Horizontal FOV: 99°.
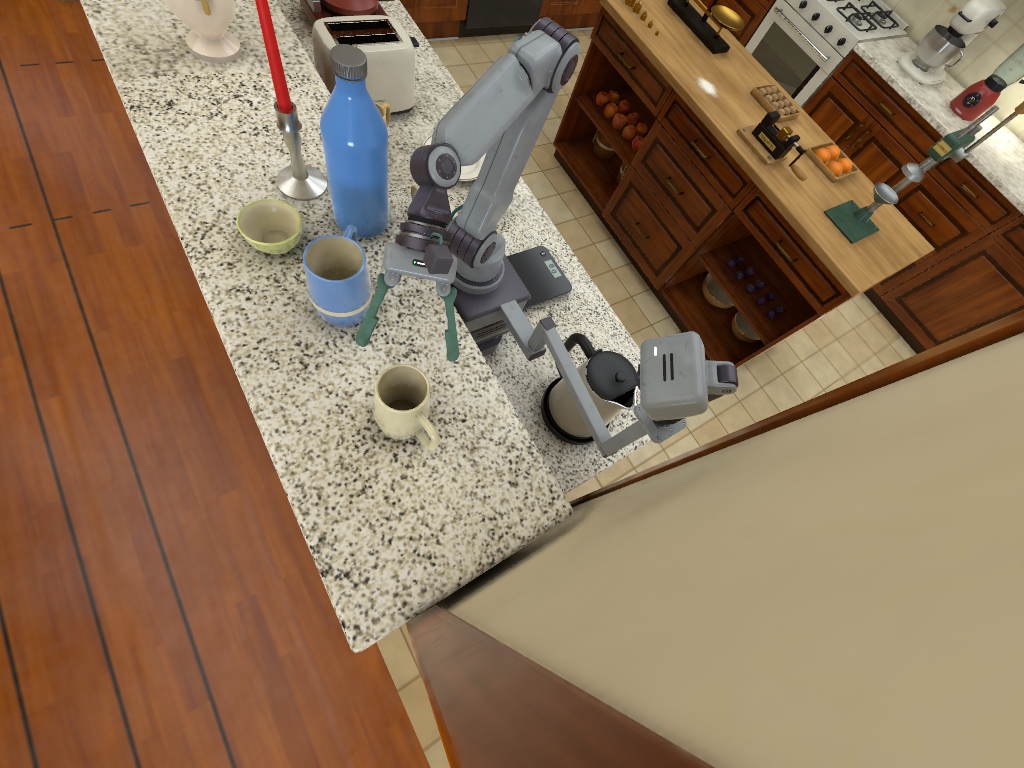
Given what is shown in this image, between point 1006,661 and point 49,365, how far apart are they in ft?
7.888

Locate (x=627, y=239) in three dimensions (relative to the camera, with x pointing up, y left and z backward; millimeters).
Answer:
(820, -655, -2473)

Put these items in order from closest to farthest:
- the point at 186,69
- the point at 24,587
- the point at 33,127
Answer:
the point at 186,69
the point at 24,587
the point at 33,127

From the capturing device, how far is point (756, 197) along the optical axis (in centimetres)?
180.5

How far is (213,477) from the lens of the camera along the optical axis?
1.623 m

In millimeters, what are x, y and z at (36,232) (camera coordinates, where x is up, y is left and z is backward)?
(631, 1981, -1816)

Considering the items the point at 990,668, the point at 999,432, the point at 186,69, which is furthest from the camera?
the point at 186,69

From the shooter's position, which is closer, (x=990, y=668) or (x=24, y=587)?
(x=990, y=668)

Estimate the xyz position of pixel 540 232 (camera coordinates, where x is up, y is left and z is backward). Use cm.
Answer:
(45.9, -8.6, -132.0)

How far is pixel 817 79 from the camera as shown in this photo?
9.042 ft

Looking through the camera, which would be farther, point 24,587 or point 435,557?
point 24,587

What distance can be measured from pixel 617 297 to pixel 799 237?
0.927 metres

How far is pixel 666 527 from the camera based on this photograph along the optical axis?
36.2 cm

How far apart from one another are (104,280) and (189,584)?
1.301 m

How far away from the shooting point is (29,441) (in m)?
1.527

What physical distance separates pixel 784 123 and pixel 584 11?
224.3 cm

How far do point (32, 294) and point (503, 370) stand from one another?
199.3 centimetres

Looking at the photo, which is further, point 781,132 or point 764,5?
point 764,5

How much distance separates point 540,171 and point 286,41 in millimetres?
1943

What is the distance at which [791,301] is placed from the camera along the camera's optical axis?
2204mm

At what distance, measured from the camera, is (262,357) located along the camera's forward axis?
696 millimetres

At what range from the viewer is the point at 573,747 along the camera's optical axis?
0.434 ft

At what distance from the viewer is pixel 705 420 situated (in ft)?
7.481
